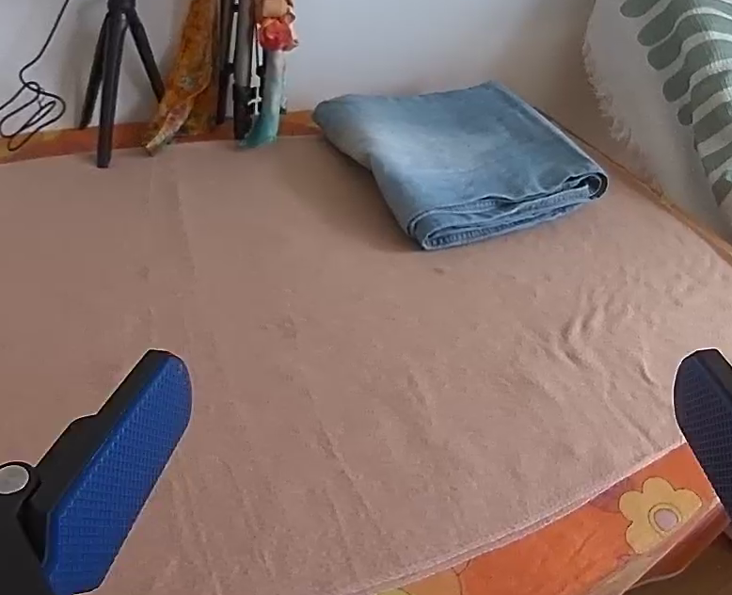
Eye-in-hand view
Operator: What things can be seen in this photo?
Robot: Folded denim, pink cloth, orange flowered fabric, tripod, black cable, green and white striped fabric, blue gripper fingers
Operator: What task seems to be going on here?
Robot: Folding or handling clothes
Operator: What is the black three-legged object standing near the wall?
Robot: A tripod
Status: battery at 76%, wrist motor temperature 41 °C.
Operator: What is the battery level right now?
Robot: The battery is at 76%.
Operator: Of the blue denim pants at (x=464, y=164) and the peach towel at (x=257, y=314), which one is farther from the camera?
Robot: The blue denim pants is deeper.
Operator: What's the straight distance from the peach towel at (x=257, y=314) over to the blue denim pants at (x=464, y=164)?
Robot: Around 26.0 centimeters, point to point.
